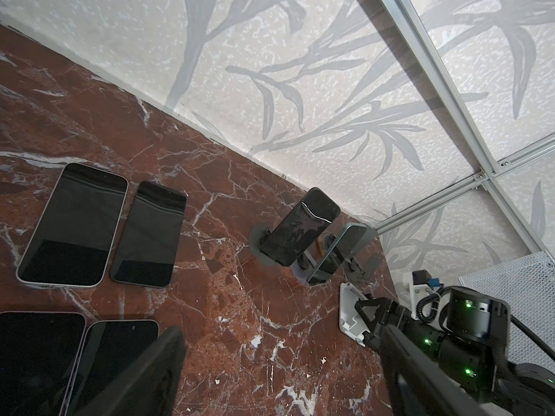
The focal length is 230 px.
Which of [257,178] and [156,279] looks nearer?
[156,279]

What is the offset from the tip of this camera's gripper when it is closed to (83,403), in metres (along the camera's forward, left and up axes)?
(0.133, 0.186, -0.124)

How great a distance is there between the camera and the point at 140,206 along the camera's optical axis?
0.343m

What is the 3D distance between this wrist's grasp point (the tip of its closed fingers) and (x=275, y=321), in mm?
347

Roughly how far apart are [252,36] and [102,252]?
393 mm

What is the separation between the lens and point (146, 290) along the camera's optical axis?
0.308 metres

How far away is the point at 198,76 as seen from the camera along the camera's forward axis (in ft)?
1.506

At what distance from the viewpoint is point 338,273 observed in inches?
23.55

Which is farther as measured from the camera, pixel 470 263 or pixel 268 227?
pixel 470 263

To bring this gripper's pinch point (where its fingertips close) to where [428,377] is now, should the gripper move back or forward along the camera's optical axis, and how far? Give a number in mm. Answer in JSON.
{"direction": "back", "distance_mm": 29}

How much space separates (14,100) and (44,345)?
0.292m

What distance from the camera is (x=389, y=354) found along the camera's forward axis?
0.282 ft

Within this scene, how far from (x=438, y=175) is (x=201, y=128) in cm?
71.7

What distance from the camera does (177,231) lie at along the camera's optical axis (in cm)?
36.2

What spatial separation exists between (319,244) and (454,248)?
1.543 ft

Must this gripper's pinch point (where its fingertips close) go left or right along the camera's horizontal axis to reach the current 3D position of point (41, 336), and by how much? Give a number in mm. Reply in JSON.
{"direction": "left", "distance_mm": 226}

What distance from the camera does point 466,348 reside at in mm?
333

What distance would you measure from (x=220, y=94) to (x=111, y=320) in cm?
41.0

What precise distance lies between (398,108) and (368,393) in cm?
58.8

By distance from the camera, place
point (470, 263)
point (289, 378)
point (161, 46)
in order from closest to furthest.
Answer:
point (289, 378)
point (161, 46)
point (470, 263)

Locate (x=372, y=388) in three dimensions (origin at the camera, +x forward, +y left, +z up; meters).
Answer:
(0.494, -0.203, -0.359)

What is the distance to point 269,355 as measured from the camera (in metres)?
0.377

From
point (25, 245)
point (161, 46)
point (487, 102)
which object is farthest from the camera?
point (487, 102)

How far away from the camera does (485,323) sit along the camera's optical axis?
0.316 metres

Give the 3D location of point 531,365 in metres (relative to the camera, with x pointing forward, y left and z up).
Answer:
(0.304, -0.340, -0.197)

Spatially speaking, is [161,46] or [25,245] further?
[161,46]

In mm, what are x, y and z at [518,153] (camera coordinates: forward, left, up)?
(647, -685, 146)
